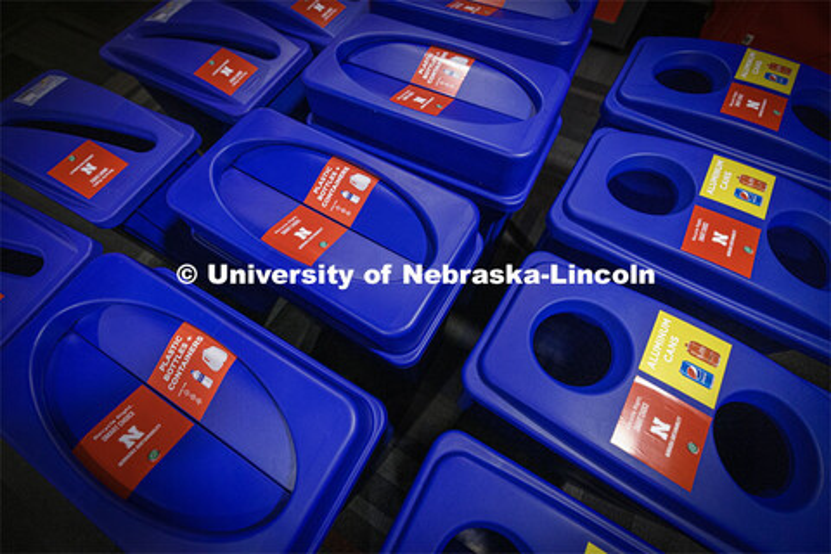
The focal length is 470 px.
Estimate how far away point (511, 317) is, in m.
0.69
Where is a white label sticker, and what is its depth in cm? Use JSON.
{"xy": [40, 89], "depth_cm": 92.5}
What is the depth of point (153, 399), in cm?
67.1
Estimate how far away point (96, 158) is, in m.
0.83
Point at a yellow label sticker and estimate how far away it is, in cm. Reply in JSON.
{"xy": [686, 359], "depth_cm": 65.8}
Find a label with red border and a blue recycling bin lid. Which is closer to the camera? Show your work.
Label with red border: at (132, 440), depth ≈ 64.6 cm
Blue recycling bin lid: at (331, 227), depth ≈ 76.2 cm
Depths: 64.6 < 76.2
Closer to the camera: label with red border
